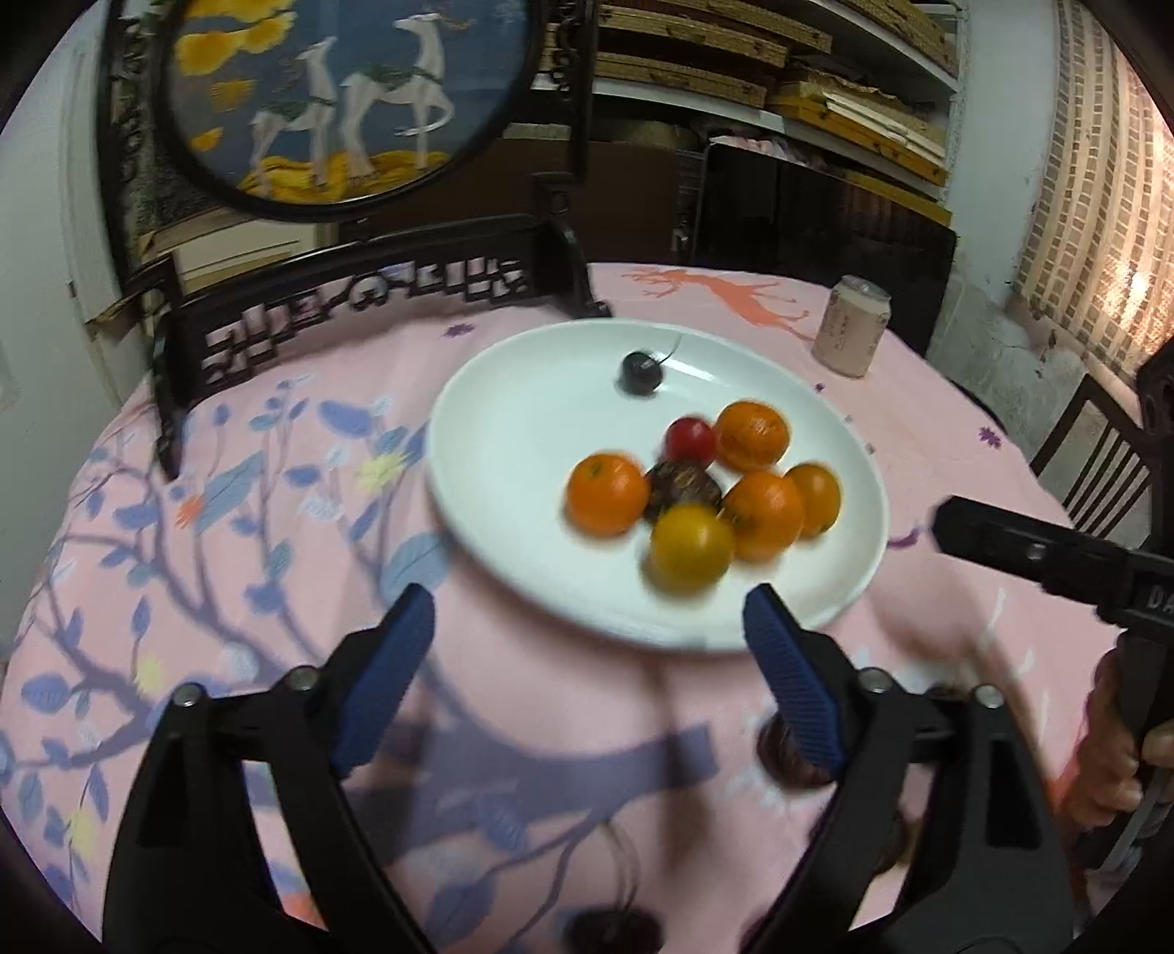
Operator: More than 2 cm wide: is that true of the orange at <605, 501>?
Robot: yes
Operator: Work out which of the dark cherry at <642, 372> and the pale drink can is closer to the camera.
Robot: the dark cherry
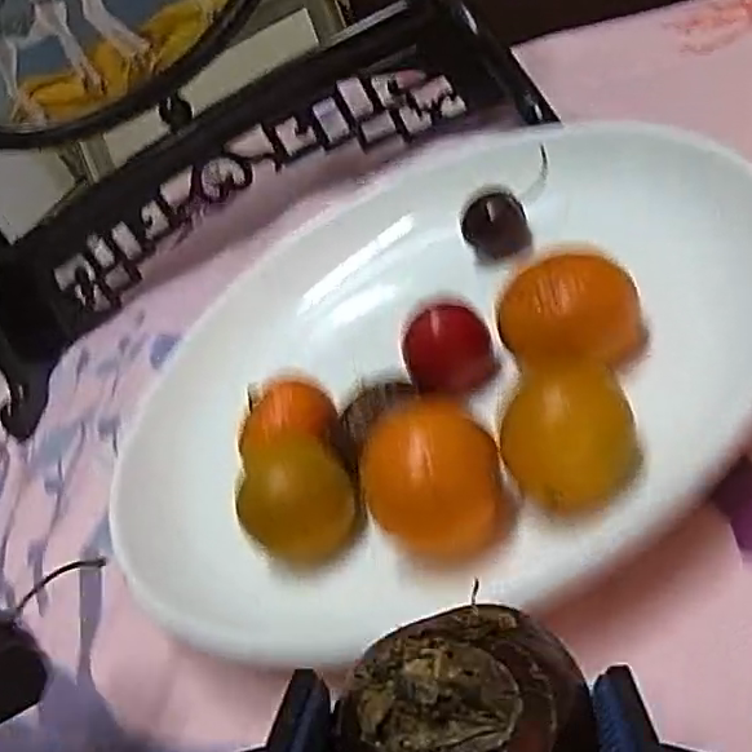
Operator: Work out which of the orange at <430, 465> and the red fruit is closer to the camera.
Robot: the orange
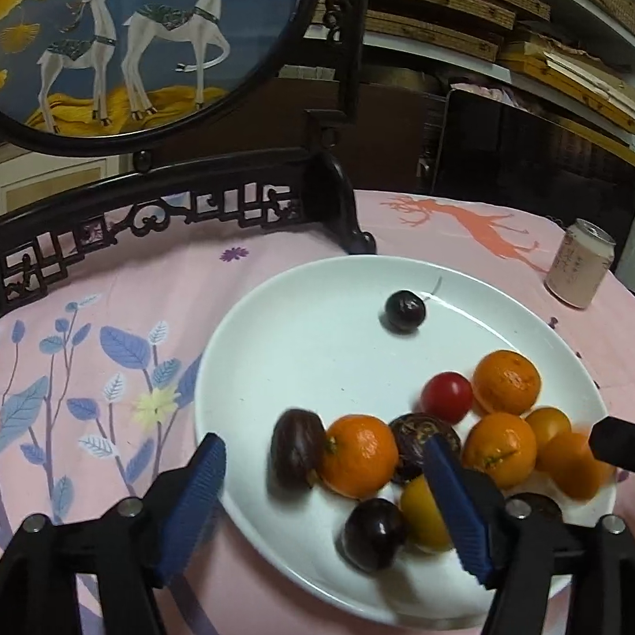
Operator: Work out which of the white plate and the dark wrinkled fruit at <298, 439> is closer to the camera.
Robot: the dark wrinkled fruit
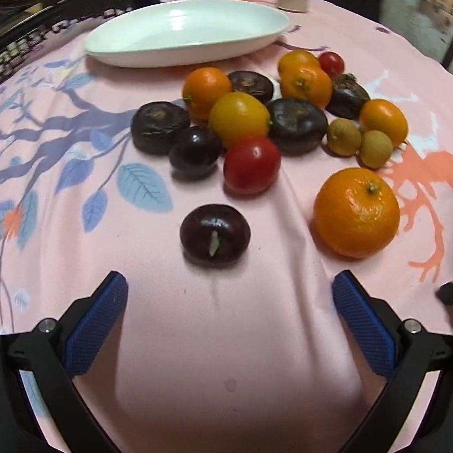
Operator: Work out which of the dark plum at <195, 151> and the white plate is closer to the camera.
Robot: the dark plum
